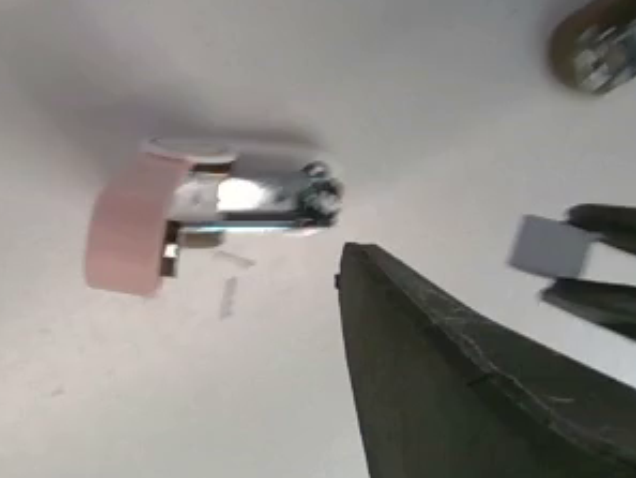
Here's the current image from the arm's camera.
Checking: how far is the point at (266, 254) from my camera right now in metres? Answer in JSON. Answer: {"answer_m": 0.282}
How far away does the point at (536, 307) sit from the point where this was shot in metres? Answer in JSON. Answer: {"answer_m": 0.335}
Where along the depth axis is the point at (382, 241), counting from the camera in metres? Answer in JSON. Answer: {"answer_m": 0.299}
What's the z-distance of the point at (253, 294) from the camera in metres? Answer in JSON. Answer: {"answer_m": 0.284}
